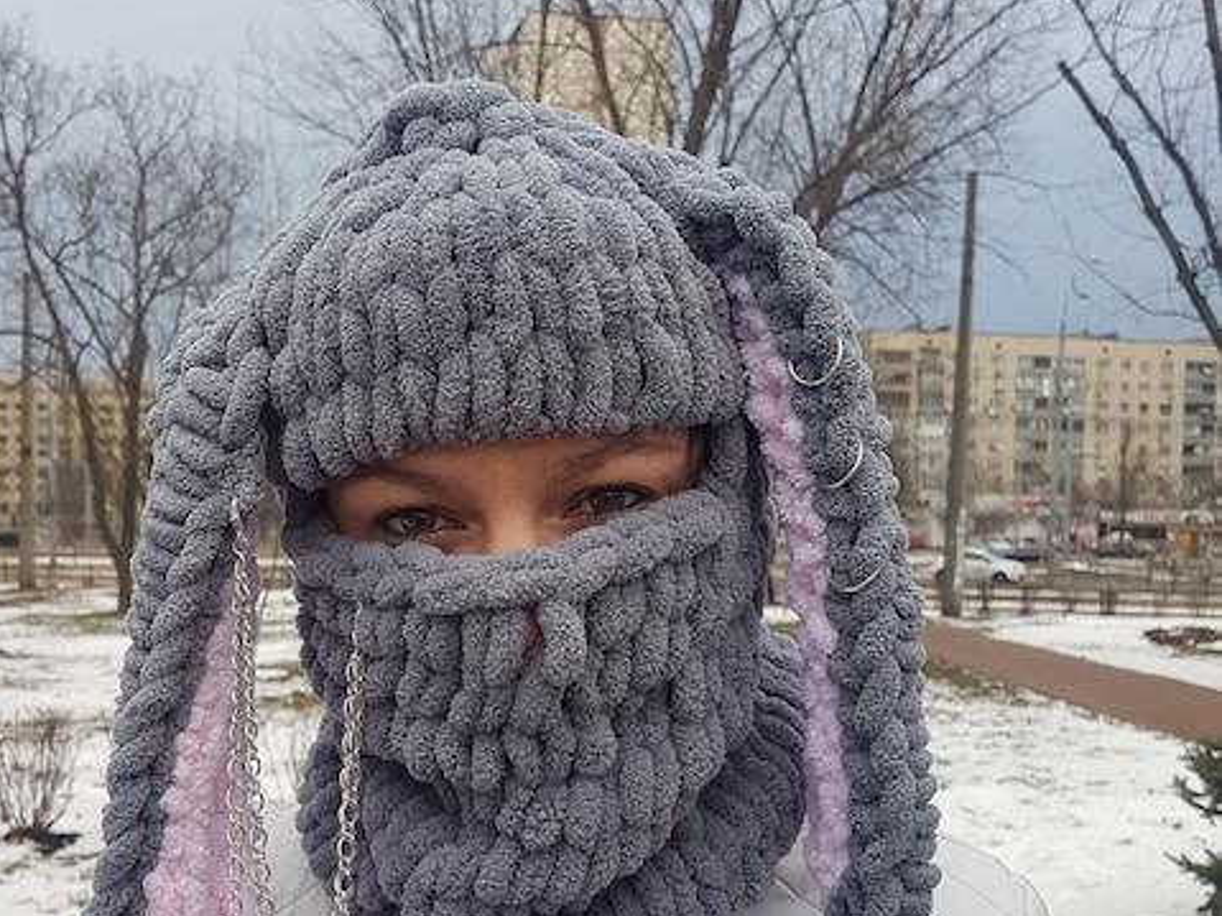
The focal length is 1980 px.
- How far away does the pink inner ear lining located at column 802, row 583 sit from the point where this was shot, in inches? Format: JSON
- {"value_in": 28.1}
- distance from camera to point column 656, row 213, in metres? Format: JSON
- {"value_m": 0.690}
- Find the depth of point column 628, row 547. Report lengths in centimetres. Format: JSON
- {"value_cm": 68.0}
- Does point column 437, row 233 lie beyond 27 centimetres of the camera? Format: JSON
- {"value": true}
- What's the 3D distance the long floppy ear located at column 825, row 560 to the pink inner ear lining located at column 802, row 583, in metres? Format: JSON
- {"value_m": 0.014}
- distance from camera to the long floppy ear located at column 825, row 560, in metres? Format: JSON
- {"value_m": 0.704}
